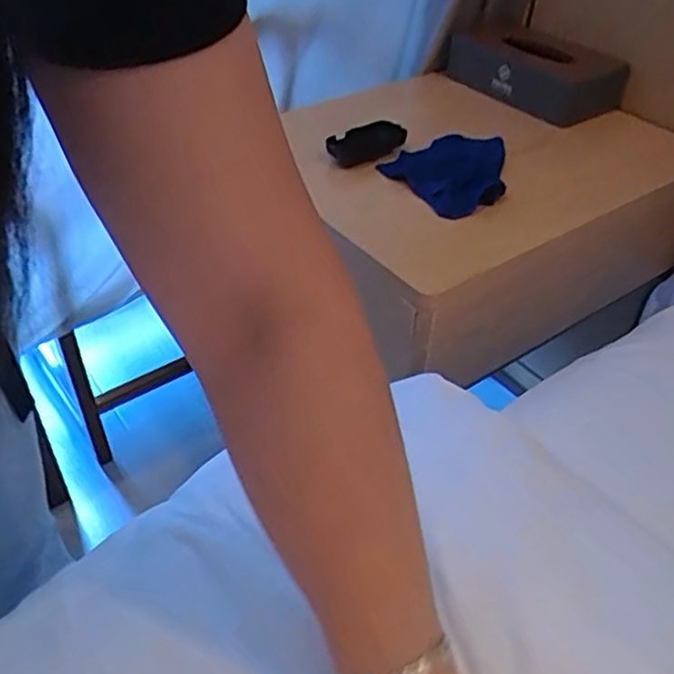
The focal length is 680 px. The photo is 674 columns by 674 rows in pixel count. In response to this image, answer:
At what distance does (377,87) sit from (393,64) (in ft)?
0.167

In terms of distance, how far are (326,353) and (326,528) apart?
7.8cm

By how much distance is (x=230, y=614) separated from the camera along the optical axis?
0.413 meters

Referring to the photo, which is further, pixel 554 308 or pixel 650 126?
pixel 650 126

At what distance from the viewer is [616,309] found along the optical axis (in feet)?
3.640

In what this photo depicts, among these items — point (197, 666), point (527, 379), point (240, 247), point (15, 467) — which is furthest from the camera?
point (527, 379)

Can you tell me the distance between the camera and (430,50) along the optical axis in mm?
1093

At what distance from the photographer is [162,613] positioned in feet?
1.374

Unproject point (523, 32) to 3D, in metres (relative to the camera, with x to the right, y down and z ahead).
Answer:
(0.284, -0.466, 1.036)

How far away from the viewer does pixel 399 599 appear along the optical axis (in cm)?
30.5

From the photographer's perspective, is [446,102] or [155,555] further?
[446,102]

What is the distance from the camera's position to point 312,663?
14.66 inches

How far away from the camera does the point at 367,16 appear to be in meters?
1.066

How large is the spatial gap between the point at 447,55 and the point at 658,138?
349mm

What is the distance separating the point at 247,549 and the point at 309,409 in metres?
0.197

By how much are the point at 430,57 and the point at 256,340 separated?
0.943 meters

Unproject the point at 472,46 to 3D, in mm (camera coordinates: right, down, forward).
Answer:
(213, -455, 1063)

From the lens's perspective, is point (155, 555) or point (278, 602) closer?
point (278, 602)

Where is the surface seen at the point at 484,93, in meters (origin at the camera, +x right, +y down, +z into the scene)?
(0.226, -0.373, 1.039)

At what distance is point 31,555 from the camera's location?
659 mm

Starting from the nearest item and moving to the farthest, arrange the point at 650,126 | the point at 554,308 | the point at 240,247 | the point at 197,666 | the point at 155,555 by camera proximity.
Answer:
the point at 240,247, the point at 197,666, the point at 155,555, the point at 554,308, the point at 650,126

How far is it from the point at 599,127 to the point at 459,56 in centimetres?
26.3

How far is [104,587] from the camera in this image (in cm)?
43.9
